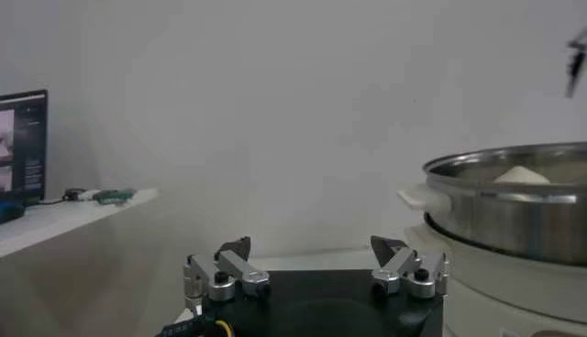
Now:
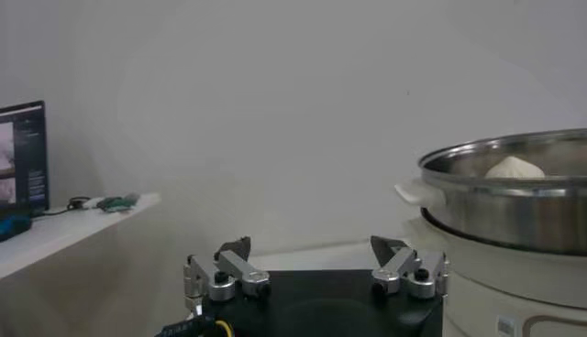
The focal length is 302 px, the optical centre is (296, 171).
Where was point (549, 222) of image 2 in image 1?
[559, 231]
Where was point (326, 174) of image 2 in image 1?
[328, 177]
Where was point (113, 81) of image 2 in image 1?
[118, 73]
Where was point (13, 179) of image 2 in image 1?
[10, 167]
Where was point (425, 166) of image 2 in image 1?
[430, 170]
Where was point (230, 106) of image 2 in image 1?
[234, 104]
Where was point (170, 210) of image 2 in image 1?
[167, 206]
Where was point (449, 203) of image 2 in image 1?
[455, 209]
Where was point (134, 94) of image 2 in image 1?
[138, 88]
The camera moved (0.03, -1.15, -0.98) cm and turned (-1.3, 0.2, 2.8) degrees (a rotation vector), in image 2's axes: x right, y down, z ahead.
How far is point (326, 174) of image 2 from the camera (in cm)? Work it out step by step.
Same point in image 1: (328, 177)
Lens distortion: small
Without the rotation = (328, 177) rotated by (1.3, -0.2, -2.8) degrees = (327, 169)
Parallax in y = 169 - 174 = -5 px, too small to triangulate
Depth by eye: about 70.2 cm
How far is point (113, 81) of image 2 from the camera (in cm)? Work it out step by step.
Same point in image 1: (118, 73)
Lens distortion: small
Without the rotation = (118, 73) rotated by (1.3, -0.2, -2.8) degrees = (110, 74)
Parallax in y = 74 - 81 = -7 px, too small to triangulate
Depth by eye: about 72.5 cm
